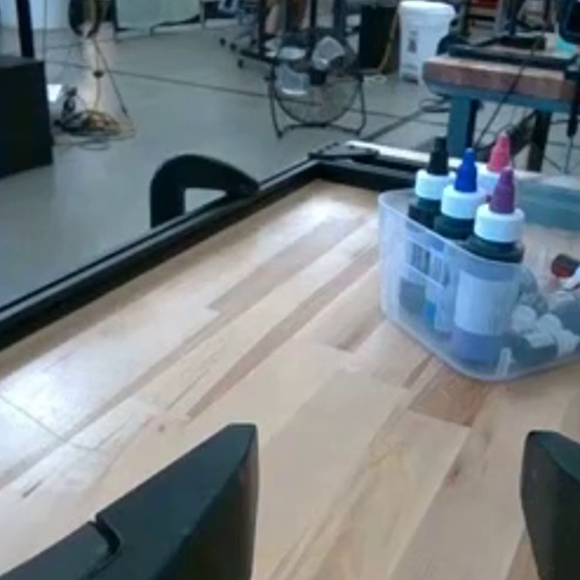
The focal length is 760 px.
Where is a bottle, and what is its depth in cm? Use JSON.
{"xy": [459, 198], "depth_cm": 47.0}
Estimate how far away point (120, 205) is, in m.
3.002
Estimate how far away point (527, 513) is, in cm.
10.4
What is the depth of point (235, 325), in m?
0.518
